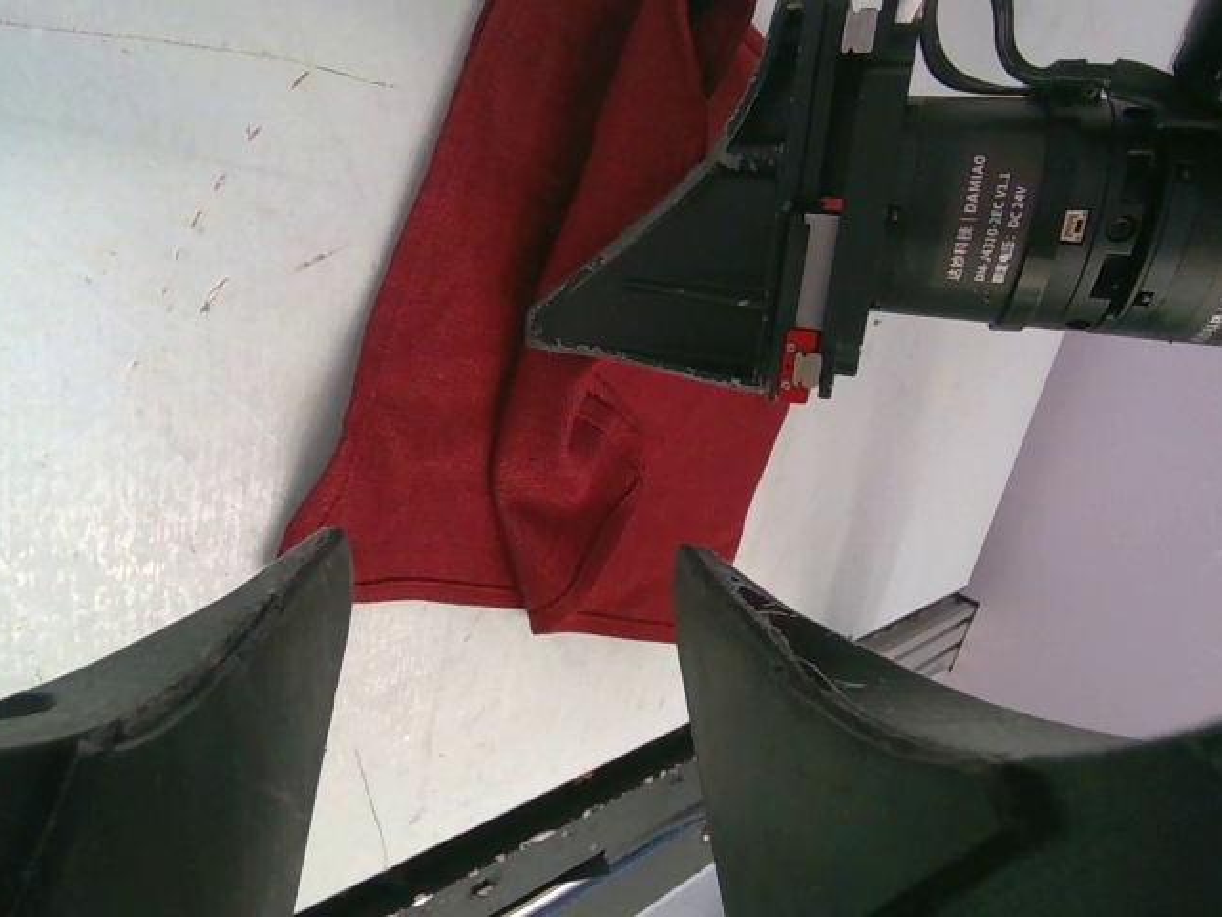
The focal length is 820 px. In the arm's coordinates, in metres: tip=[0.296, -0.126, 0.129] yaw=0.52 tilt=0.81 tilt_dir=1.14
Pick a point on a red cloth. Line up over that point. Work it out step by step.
Red cloth: at (529, 469)
Going straight down, the gripper lands at: (237, 386)
Offset right in the picture ≈ 0.101 m
Offset up in the picture ≈ -0.055 m
Picture right, in the arm's axes = (cos(yaw), sin(yaw)) = (cos(0.52), sin(0.52)) = (0.868, 0.497)
Picture up, in the arm's axes = (-sin(yaw), cos(yaw)) = (-0.497, 0.868)
Move = offset right × picture right + offset up × picture up = 0.101 × (0.868, 0.497) + (-0.055) × (-0.497, 0.868) = (0.115, 0.002) m
New position = tip + move = (0.296, -0.126) + (0.115, 0.002) = (0.411, -0.124) m
Length of the move = √(0.115² + 0.002²) = 0.115 m
Lined up before the move (within 0.02 m)? 0.115 ≥ 0.02, so no
